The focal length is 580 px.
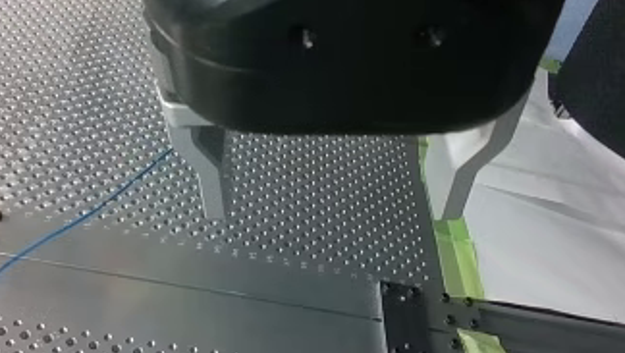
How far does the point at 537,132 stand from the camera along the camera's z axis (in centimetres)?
104.2

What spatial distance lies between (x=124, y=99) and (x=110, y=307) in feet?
1.04

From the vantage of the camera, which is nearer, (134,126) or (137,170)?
(137,170)

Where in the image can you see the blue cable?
(45,242)

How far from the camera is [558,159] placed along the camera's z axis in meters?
1.00

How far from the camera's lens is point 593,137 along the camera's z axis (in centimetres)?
109.0

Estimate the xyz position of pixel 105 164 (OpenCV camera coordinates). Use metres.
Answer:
(-0.243, -0.014, 0.678)

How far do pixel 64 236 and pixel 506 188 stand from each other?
24.24 inches

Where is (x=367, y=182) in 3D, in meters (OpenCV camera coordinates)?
(0.074, 0.008, 0.794)

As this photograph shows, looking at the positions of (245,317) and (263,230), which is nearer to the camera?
(245,317)

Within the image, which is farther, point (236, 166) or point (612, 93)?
point (612, 93)

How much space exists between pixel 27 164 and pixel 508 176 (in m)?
0.67

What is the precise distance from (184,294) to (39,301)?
13.5 cm

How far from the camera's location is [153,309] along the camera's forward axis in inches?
22.31

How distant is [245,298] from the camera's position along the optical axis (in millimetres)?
608

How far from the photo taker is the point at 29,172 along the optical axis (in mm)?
638

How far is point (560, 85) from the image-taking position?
116.3cm

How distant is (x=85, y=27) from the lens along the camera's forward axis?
2.787ft
